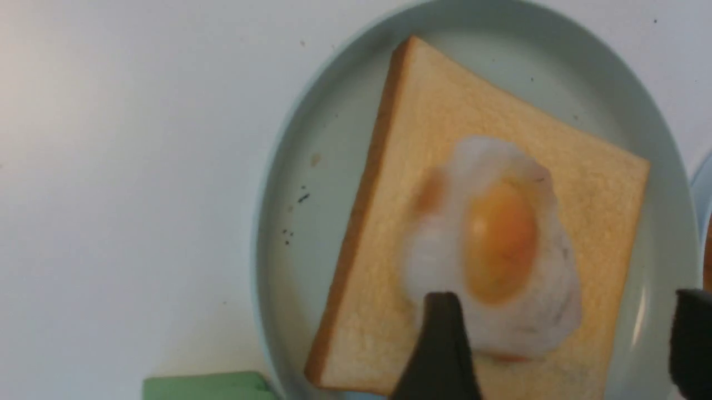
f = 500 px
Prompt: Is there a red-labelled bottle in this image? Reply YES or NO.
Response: NO.

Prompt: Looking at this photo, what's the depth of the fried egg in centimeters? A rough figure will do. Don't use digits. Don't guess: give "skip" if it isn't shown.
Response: Sixteen centimetres.

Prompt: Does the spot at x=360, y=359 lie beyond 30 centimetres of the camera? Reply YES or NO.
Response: NO.

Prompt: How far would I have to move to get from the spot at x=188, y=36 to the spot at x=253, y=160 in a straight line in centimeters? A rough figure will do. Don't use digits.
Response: Five centimetres.

